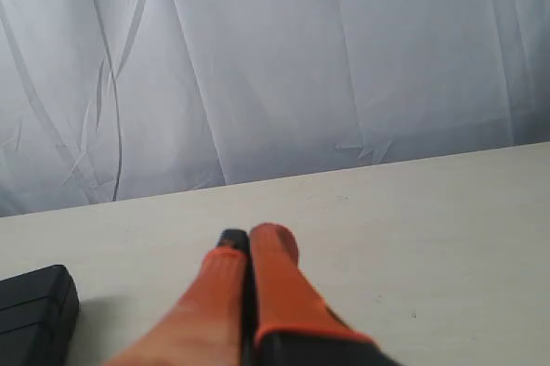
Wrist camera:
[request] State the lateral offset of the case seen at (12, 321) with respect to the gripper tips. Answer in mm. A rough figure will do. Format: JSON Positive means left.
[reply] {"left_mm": 220}
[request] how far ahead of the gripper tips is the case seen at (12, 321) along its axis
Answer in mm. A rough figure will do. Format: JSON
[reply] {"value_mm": 246}
